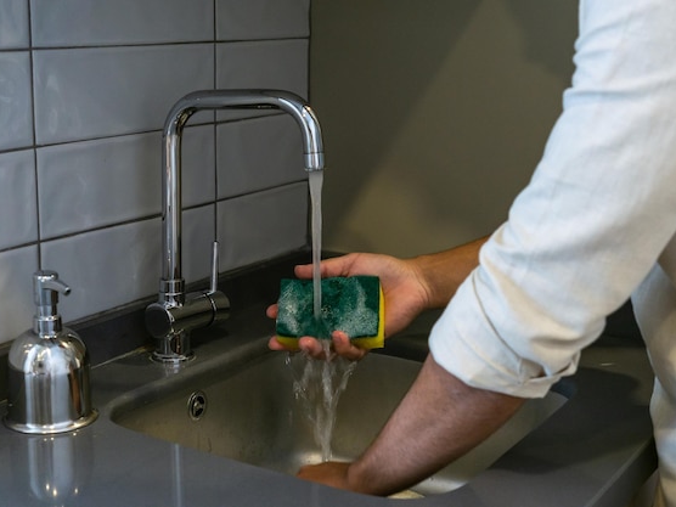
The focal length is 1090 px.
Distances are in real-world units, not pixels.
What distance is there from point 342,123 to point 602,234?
0.83 meters

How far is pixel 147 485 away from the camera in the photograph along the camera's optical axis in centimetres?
97

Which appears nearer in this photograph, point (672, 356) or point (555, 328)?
point (555, 328)

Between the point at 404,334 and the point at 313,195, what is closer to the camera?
the point at 313,195

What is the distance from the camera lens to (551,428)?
1.13 m

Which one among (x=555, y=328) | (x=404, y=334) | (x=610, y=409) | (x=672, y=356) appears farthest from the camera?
(x=404, y=334)

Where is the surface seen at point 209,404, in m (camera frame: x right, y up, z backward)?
(-0.15, -0.18, -1.31)

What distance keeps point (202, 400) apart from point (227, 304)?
0.12 meters

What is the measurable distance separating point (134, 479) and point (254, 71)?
2.20 feet

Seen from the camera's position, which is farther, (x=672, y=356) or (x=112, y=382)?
(x=112, y=382)

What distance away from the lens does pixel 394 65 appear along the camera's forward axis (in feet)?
5.03

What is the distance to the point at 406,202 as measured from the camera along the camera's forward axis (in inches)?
61.5

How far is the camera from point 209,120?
140 centimetres

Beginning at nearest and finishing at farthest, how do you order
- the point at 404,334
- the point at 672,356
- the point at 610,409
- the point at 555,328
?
the point at 555,328, the point at 672,356, the point at 610,409, the point at 404,334

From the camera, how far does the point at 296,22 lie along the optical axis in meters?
1.55

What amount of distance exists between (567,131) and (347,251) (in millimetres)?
835

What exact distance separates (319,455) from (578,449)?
44cm

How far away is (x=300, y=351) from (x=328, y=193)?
0.42 m

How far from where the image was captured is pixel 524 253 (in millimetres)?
840

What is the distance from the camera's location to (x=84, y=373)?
43.1 inches

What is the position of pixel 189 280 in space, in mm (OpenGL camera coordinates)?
(-193, -35, -1415)

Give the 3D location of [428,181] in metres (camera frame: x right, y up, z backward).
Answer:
(0.13, 0.10, -1.54)

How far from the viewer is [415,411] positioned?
3.22 feet
